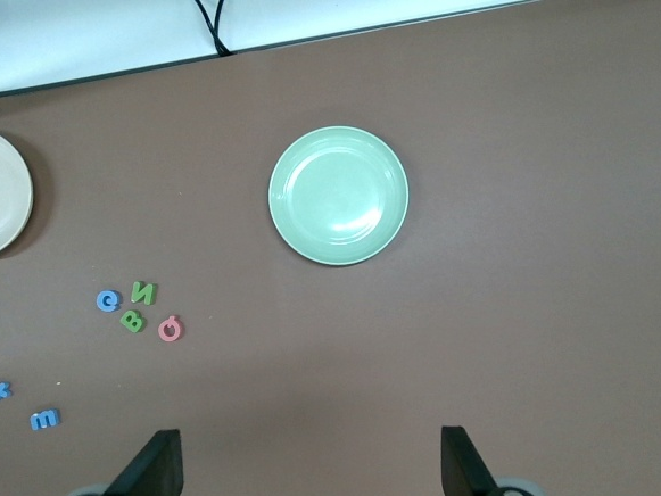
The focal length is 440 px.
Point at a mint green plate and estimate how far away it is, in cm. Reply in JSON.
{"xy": [338, 195], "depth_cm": 63.9}
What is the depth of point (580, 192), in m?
0.632
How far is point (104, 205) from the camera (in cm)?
66.1
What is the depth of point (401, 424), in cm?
63.2
